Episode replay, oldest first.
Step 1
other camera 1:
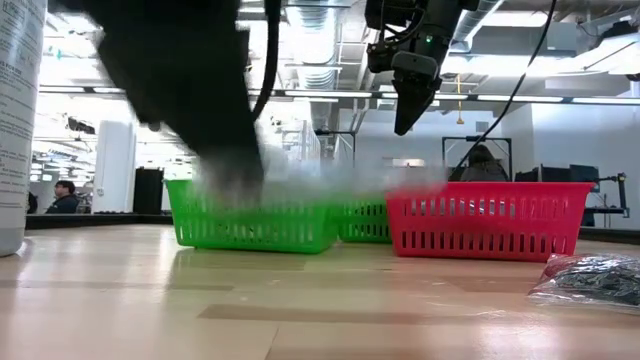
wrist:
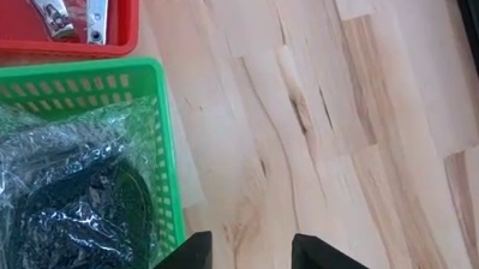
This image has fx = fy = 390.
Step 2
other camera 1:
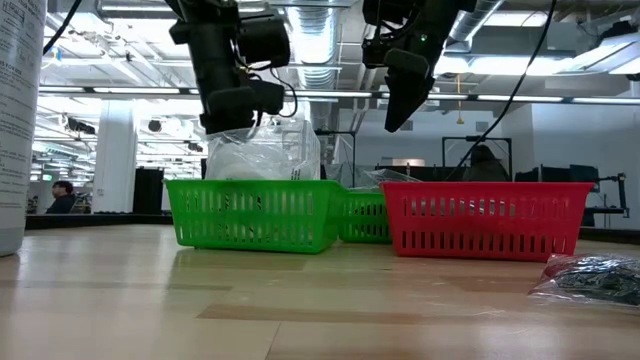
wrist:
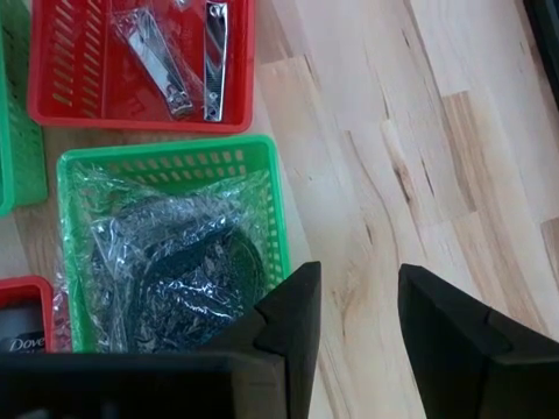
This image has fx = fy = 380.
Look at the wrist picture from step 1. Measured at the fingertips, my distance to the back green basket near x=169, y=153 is 10.6 cm.
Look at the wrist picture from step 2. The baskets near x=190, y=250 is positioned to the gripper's left.
